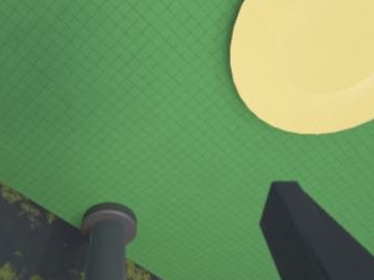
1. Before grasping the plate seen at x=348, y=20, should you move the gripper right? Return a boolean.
true
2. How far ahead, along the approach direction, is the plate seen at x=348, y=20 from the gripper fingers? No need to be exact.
about 30 centimeters
